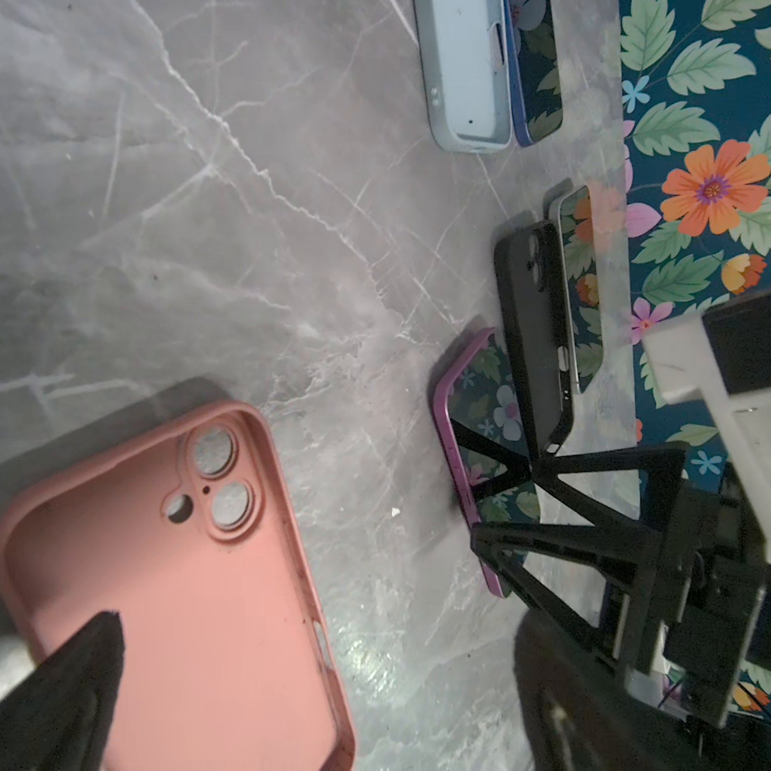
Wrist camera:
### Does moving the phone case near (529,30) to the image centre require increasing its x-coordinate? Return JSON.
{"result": "no"}

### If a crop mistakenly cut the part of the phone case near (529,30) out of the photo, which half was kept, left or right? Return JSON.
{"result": "left"}

